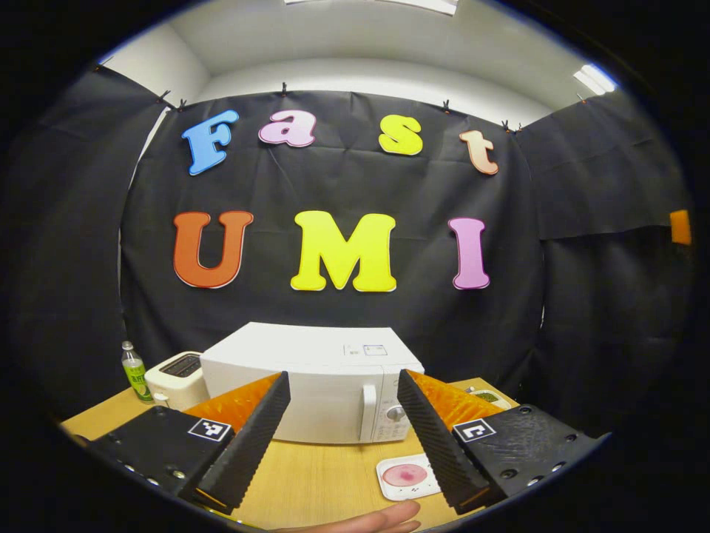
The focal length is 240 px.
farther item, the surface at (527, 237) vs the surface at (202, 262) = the surface at (527, 237)
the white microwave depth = 32.1 centimeters
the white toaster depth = 31.7 centimeters
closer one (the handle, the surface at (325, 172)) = the handle
